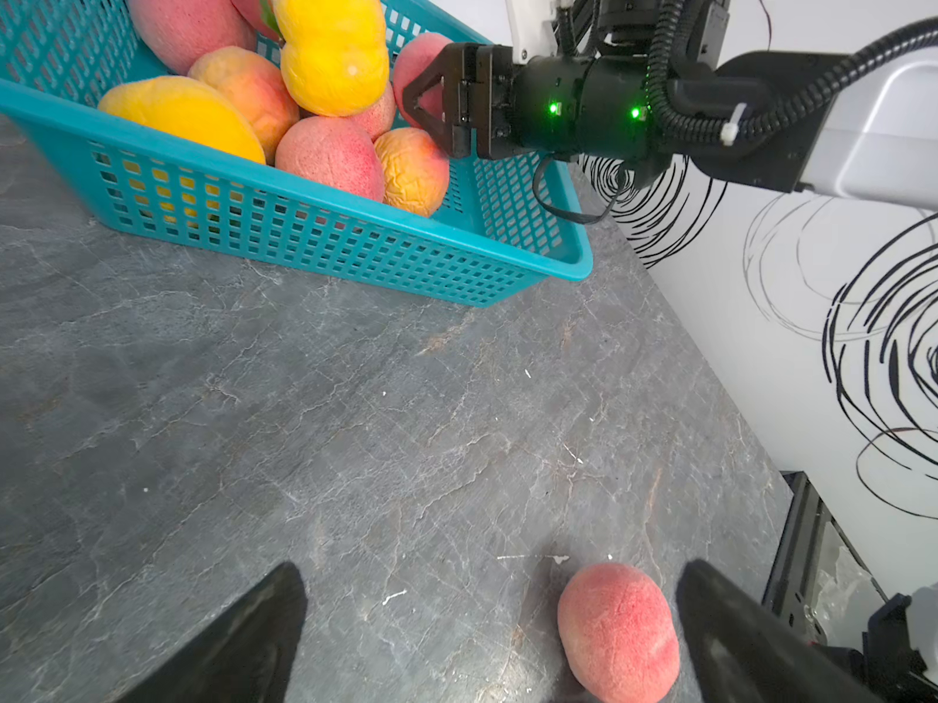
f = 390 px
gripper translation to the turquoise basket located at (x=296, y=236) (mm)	123 left, 39 up, 193 forward
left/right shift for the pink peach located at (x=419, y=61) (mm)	57 left
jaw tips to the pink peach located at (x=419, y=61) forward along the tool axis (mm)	322
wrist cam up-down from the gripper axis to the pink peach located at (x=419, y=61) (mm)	143 up
